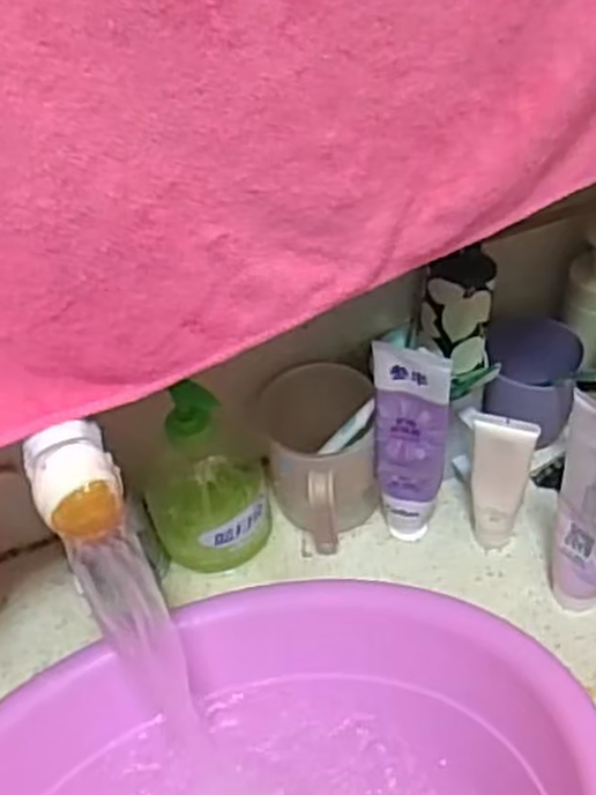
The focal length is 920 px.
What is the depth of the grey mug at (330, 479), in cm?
68.7
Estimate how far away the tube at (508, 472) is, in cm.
65.8
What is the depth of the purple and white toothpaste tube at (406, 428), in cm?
65.3
